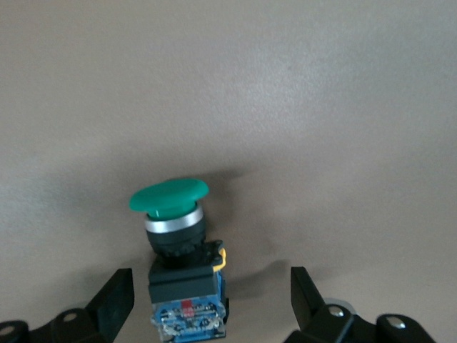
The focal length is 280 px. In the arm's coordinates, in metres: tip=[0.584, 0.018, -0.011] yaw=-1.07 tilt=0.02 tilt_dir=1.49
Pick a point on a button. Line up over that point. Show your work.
Button: pixel (172, 207)
Where the gripper would land: (211, 273)
Offset right in the picture ≈ -0.017 m
Offset up in the picture ≈ 0.047 m
Picture right, in the arm's axes = (cos(yaw), sin(yaw)) = (cos(-1.07), sin(-1.07)) = (0.480, -0.877)
Picture up, in the arm's axes = (-sin(yaw), cos(yaw)) = (0.877, 0.480)
Move = offset right × picture right + offset up × picture up = -0.017 × (0.480, -0.877) + 0.047 × (0.877, 0.480) = (0.033, 0.037) m
Target = tip + move = (0.584, 0.018) + (0.033, 0.037) = (0.617, 0.055) m
Length of the move = √(0.033² + 0.037²) = 0.050 m
Lined up before moving (within 0.02 m)? 0.050 ≥ 0.02, so no
